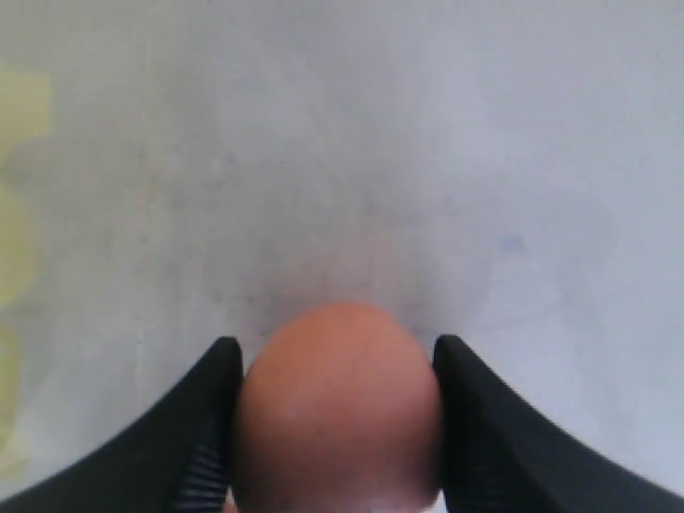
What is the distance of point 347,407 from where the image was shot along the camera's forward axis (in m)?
0.089

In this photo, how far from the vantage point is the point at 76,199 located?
4.63 inches

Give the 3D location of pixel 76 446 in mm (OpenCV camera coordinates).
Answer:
(-71, 57, 144)

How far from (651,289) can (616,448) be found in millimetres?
46

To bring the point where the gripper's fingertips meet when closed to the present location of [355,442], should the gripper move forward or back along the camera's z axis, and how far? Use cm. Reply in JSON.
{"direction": "back", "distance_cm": 3.3}

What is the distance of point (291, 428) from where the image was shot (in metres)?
0.088

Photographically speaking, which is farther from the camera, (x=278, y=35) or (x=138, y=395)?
(x=138, y=395)

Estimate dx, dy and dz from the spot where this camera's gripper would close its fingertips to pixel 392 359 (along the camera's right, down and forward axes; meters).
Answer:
(0.010, -0.010, -0.026)

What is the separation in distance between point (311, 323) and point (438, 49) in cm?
5.7

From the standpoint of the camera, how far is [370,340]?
0.314 ft

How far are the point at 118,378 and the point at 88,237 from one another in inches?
1.51

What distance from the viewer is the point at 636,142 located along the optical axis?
0.106 metres

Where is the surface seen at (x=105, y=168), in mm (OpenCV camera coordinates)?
(-51, -14, 114)

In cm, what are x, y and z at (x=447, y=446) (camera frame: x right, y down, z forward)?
(2.1, 4.1, 10.3)

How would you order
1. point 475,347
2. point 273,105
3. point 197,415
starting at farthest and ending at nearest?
point 475,347 > point 273,105 > point 197,415

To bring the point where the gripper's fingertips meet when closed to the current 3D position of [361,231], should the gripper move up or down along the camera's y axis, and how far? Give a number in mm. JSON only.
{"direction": "up", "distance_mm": 33}

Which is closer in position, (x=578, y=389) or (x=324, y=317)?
(x=324, y=317)

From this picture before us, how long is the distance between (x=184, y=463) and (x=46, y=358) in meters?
0.076

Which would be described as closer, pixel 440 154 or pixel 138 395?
pixel 440 154

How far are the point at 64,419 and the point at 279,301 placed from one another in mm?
69

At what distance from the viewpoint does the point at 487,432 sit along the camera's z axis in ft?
0.277

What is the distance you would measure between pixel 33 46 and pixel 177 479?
0.290 ft

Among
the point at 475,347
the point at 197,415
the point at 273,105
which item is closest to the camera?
the point at 197,415

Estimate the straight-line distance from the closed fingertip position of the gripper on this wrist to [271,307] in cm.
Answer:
2.2

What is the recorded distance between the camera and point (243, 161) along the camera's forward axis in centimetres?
11.1

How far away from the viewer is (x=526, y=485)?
0.226 ft

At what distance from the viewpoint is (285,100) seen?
0.106 meters
